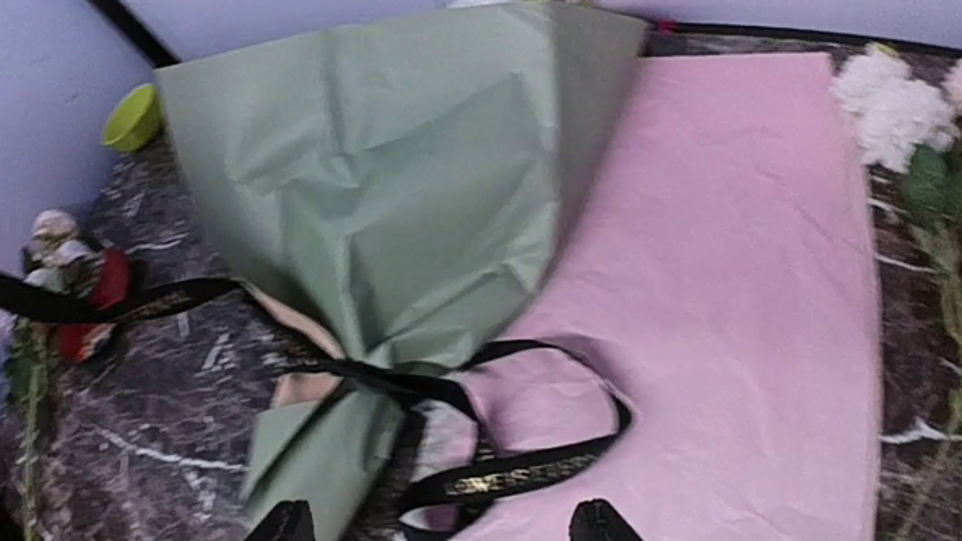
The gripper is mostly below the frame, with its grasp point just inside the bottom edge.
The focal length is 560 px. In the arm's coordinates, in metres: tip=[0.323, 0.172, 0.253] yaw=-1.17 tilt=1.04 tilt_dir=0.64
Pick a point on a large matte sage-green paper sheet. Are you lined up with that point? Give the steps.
Large matte sage-green paper sheet: pixel (387, 173)
Spot straight below the gripper: (599, 539)
Error right in the picture ≈ -0.098 m
Error up in the picture ≈ 0.224 m
Picture right, in the arm's axes = (cos(yaw), sin(yaw)) = (cos(-1.17), sin(-1.17)) = (0.390, -0.921)
Picture up, in the arm's axes = (-sin(yaw), cos(yaw)) = (0.921, 0.390)
Move = error right · picture right + error up · picture up = -0.098 · (0.390, -0.921) + 0.224 · (0.921, 0.390) = (0.168, 0.178) m
New position = tip + move = (0.323, 0.172) + (0.168, 0.178) = (0.491, 0.350) m
Distance to move = √(0.168² + 0.178²) = 0.245 m
Lined up (within 0.02 m)? 0.245 ≥ 0.02, so no
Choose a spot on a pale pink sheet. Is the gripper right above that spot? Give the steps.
Pale pink sheet: pixel (717, 268)
Spot straight below the gripper: (599, 539)
Error right in the picture ≈ 0.096 m
Error up in the picture ≈ 0.157 m
Picture right, in the arm's axes = (cos(yaw), sin(yaw)) = (cos(-1.17), sin(-1.17)) = (0.390, -0.921)
Picture up, in the arm's axes = (-sin(yaw), cos(yaw)) = (0.921, 0.390)
Move = error right · picture right + error up · picture up = 0.096 · (0.390, -0.921) + 0.157 · (0.921, 0.390) = (0.182, -0.027) m
New position = tip + move = (0.323, 0.172) + (0.182, -0.027) = (0.505, 0.145) m
Distance to move = √(0.182² + (-0.027)²) = 0.184 m
Lined up (within 0.02 m)? 0.184 ≥ 0.02, so no
